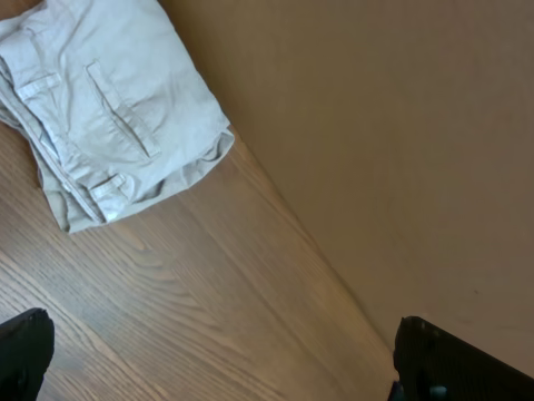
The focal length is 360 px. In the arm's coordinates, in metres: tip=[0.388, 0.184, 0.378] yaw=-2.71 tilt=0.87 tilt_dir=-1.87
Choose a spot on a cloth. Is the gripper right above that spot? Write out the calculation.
Cloth: at (87, 79)
Going straight down, the gripper lands at: (5, 270)
Error right in the image: about 0.057 m
Error up in the image: about 0.222 m
Image right, in the arm's axes = (cos(yaw), sin(yaw)) = (cos(-2.71), sin(-2.71)) = (-0.908, -0.418)
Image up, in the arm's axes = (-sin(yaw), cos(yaw)) = (0.418, -0.908)
Move = error right * image right + error up * image up = 0.057 * (-0.908, -0.418) + 0.222 * (0.418, -0.908) = (0.041, -0.225) m
Goal = tip + move = (0.388, 0.184) + (0.041, -0.225) = (0.429, -0.041) m
Distance to move = sqrt(0.041^2 + (-0.225)^2) = 0.229 m
Lined up (within 0.02 m)? 0.229 >= 0.02, so no
